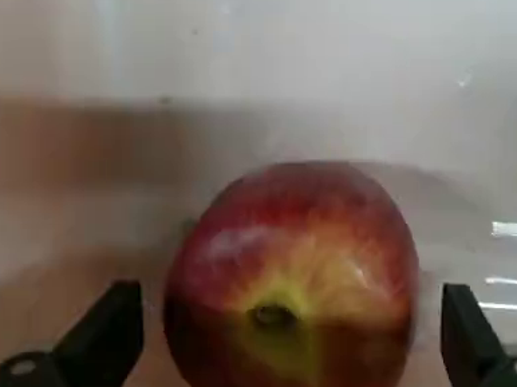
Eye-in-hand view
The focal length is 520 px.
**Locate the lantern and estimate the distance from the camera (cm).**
not in this picture

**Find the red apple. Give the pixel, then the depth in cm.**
column 293, row 289, 13 cm

